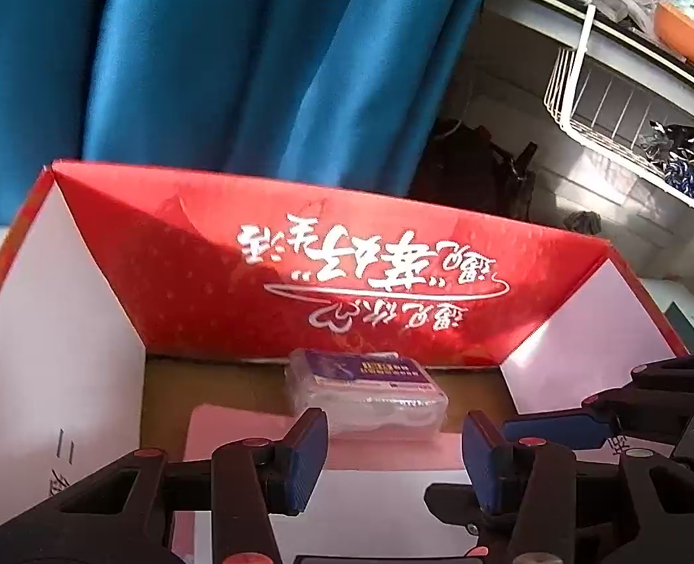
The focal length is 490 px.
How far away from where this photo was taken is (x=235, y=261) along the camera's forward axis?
22.7 cm

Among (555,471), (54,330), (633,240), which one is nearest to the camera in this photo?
(555,471)

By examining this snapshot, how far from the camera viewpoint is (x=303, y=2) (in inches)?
11.74

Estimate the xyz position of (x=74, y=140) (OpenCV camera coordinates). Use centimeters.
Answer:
(-18.8, -9.8, 29.0)

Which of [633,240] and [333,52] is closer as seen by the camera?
[333,52]

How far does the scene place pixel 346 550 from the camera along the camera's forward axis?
184 millimetres

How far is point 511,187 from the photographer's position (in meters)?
0.780

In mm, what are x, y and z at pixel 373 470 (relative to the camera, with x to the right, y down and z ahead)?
(11, 89, 221)

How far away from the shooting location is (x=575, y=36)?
1.127ft

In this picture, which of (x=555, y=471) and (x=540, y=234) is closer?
(x=555, y=471)

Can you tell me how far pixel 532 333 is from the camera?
0.978ft

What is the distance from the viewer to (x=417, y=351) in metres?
0.289

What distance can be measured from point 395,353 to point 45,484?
0.203m

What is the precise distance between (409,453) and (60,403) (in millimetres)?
165

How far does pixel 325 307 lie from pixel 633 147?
47.9 cm

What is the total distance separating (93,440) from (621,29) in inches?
17.71

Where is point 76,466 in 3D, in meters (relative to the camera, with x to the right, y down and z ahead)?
(-0.101, 0.066, 0.152)

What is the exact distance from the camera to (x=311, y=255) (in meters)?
0.232

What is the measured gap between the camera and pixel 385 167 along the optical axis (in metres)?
0.396

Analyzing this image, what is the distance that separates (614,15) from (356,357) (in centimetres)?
36.2

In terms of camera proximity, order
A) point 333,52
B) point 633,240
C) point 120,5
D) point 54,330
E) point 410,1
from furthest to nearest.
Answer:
point 633,240 > point 333,52 > point 410,1 > point 120,5 > point 54,330

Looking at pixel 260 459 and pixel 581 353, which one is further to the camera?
pixel 581 353

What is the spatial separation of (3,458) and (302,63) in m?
0.316
